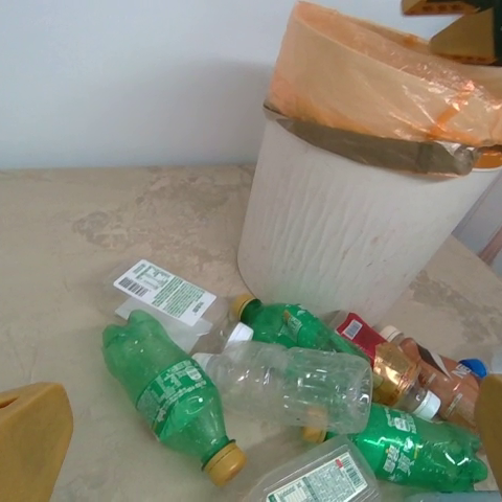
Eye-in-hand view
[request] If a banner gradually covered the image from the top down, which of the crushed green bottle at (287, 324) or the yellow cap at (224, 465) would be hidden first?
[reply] the crushed green bottle
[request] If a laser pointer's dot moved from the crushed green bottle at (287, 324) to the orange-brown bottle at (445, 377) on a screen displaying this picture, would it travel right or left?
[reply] right
